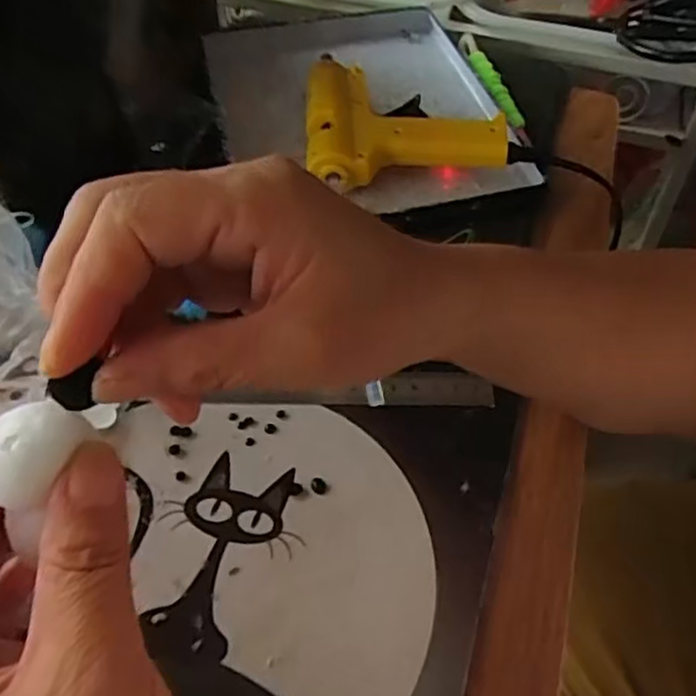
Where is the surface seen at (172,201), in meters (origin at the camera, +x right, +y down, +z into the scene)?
(-0.044, -0.037, 0.173)

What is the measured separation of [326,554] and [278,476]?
4.1 centimetres

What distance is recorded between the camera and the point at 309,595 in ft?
0.89

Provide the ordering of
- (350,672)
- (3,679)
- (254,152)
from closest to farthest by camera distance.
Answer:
(3,679)
(350,672)
(254,152)

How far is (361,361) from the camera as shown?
19.7cm

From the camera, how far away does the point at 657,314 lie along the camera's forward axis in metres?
0.28

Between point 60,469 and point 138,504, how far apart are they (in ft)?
0.40

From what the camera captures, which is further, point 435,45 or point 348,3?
point 348,3

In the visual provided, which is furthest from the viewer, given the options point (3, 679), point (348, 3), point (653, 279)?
point (348, 3)

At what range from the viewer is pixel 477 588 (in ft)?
0.90

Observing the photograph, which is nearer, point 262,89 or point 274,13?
point 262,89

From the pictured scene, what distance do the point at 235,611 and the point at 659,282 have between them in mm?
226

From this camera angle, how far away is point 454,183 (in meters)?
0.42

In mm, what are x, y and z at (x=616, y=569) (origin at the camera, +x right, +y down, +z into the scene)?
(188, 154, 461)

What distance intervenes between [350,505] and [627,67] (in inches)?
18.08

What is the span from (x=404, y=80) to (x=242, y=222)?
364 mm

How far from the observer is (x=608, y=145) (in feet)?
1.49

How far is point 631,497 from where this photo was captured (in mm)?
456

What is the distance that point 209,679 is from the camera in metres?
0.26

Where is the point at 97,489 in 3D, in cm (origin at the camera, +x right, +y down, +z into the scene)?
(-6.5, 3.7, 18.5)

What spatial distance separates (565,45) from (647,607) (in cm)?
44.8

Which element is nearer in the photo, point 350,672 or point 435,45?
point 350,672

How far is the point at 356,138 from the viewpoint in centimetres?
39.9
